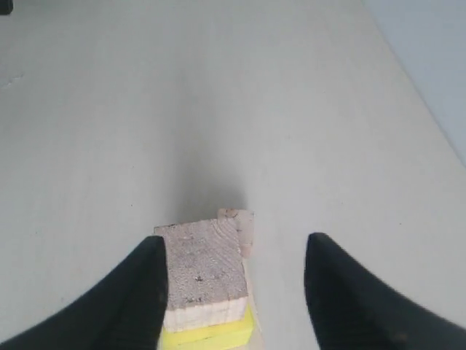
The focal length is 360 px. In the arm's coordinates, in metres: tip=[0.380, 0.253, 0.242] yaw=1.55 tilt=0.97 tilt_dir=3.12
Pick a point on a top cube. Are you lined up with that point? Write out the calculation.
Top cube: pixel (202, 273)
Where the gripper would land if it went straight down: (229, 333)
Offset right in the picture ≈ -0.016 m
Offset up in the picture ≈ 0.022 m
Picture right, in the arm's axes = (cos(yaw), sin(yaw)) = (cos(1.55), sin(1.55)) = (0.021, 1.000)
Picture up, in the arm's axes = (-sin(yaw), cos(yaw)) = (-1.000, 0.021)
Move = offset right · picture right + offset up · picture up = -0.016 · (0.021, 1.000) + 0.022 · (-1.000, 0.021) = (-0.022, -0.016) m
New position = tip + move = (0.380, 0.253) + (-0.022, -0.016) = (0.358, 0.237) m
Distance to move = √((-0.022)² + (-0.016)²) = 0.027 m
Lined up (within 0.02 m)? 0.027 ≥ 0.02, so no
